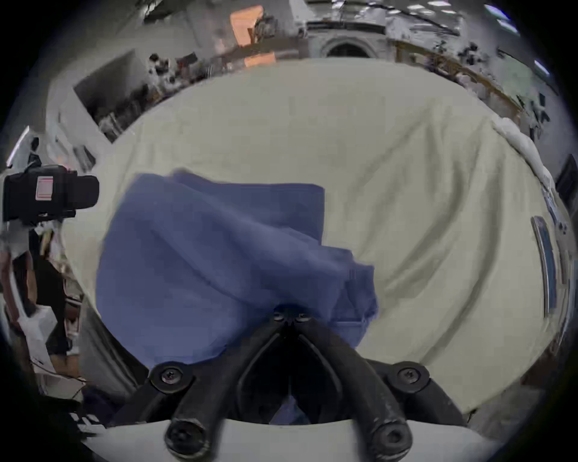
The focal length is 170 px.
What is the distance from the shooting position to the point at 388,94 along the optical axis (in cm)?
19.1

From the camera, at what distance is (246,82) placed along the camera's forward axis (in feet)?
0.879

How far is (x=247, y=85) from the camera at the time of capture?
0.260 metres

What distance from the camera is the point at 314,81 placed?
0.733 ft
